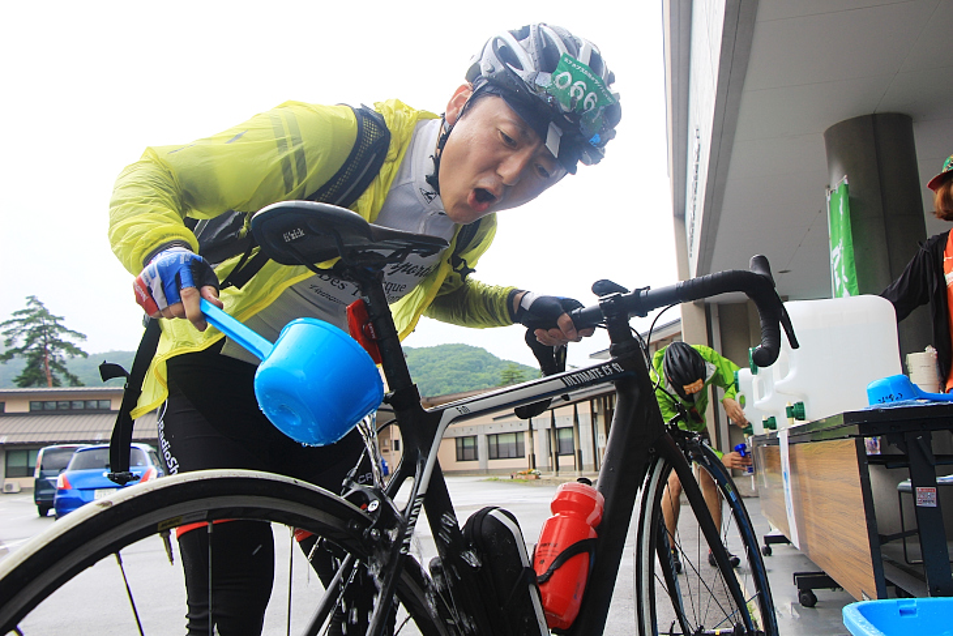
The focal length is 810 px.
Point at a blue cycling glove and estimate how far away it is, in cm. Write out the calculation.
Location: (171, 278)
Endpoints: (136, 297), (205, 260)
Size in the image = √((205 − 136)² + (297 − 260)²) = 78 px
True size ≈ 9.6 cm
Distance from the camera = focal length × true size ÷ size in the image = 810 × 9.6 ÷ 78 = 99.7 cm
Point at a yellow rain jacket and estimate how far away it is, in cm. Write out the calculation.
Location: (263, 182)
Endpoints: (110, 201), (494, 233)
Size in the image = √((494 − 110)² + (233 − 201)²) = 385 px
True size ≈ 57.0 cm
Distance from the camera = focal length × true size ÷ size in the image = 810 × 57.0 ÷ 385 = 119.9 cm
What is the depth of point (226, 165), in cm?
116.8
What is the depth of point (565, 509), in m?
1.30
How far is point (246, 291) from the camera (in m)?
1.25
